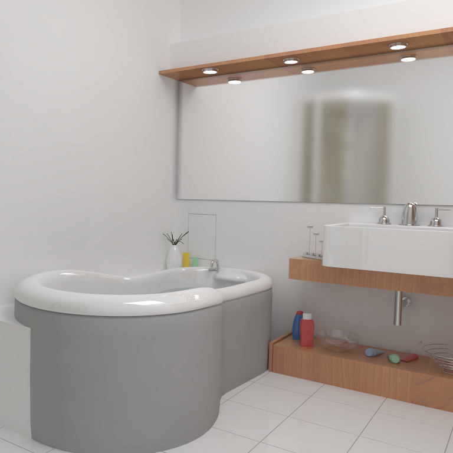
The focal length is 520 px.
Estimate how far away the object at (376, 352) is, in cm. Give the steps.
Edges: (364, 351), (385, 352)
True span ≈ 11.8 cm
Span in the image = √((385 − 364)² + (352 − 351)²) = 21 px
Distance from the camera = focal length × true span ÷ span in the image = 520 × 11.8 ÷ 21 = 292.2 cm
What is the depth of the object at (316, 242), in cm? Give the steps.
Edges: (312, 225), (306, 257)
True span ≈ 19.6 cm
Span in the image = √((312 − 306)² + (257 − 225)²) = 33 px
Distance from the camera = focal length × true span ÷ span in the image = 520 × 19.6 ÷ 33 = 308.8 cm
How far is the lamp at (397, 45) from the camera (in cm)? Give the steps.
Edges: (389, 46), (407, 45)
True span ≈ 10.0 cm
Span in the image = √((407 − 389)² + (46 − 45)²) = 18 px
Distance from the camera = focal length × true span ÷ span in the image = 520 × 10.0 ÷ 18 = 288.9 cm
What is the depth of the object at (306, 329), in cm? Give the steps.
Edges: (307, 313), (306, 347)
True span ≈ 20.6 cm
Span in the image = √((307 − 306)² + (347 − 313)²) = 34 px
Distance from the camera = focal length × true span ÷ span in the image = 520 × 20.6 ÷ 34 = 315.1 cm
